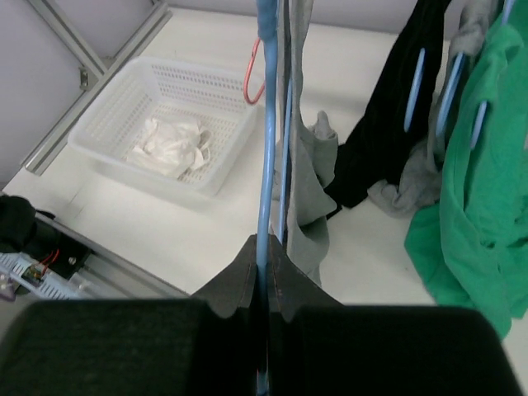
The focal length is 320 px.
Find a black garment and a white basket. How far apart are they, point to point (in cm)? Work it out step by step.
Black garment: at (373, 156), depth ≈ 53.9 cm
White basket: at (153, 87), depth ≈ 74.9 cm
Difference across the image ≈ 48.3 cm
Depth difference = 74.9 - 53.9 = 21.0 cm
Straight-line distance = sqrt(difference across the image^2 + depth difference^2) = sqrt(48.3^2 + 21.0^2) = 52.7 cm
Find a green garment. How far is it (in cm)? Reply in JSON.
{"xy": [466, 242], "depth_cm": 34.1}
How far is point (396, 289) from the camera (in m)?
0.48
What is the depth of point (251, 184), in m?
0.62
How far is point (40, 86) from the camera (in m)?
0.80
